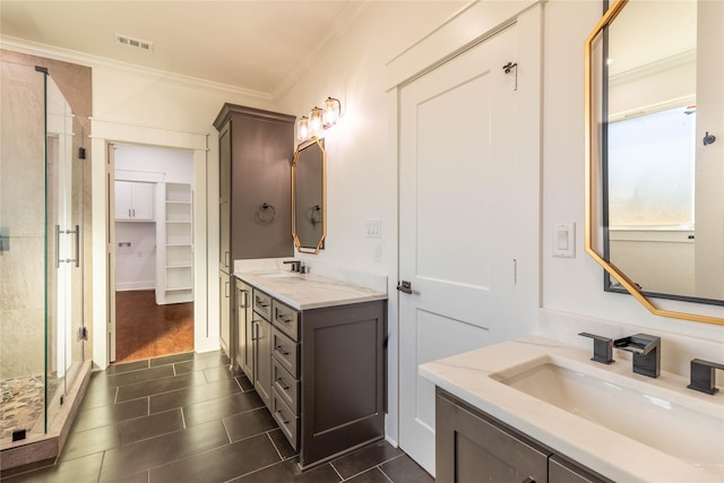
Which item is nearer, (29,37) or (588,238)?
(588,238)

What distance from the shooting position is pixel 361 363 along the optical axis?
76.2 inches

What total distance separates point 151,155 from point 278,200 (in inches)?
162

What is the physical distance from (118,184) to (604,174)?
7.76 meters

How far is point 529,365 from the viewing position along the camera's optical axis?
97cm

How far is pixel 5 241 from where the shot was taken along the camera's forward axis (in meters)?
2.27

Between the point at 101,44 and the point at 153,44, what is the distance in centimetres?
45

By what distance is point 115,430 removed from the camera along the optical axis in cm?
211

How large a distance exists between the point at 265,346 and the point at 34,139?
2.17 m

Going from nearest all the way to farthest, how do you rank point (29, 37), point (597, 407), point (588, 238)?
point (597, 407), point (588, 238), point (29, 37)

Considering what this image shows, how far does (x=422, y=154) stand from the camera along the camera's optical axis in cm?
177

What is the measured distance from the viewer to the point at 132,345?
369 cm

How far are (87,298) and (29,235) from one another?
918 millimetres

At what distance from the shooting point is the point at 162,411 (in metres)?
2.35

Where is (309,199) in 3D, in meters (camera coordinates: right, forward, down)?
(-0.47, 2.96, -0.38)

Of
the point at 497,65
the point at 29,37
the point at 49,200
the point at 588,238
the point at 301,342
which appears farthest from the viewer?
the point at 29,37

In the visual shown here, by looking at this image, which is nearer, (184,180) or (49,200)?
(49,200)

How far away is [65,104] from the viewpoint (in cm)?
266

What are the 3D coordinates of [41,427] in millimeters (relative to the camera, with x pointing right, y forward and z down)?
(-1879, 1923, 1087)

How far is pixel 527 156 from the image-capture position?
125 centimetres

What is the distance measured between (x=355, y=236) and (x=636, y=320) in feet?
5.39

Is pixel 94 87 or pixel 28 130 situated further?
pixel 94 87

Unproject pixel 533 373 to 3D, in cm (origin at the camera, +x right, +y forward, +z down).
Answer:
(51, 98, 39)
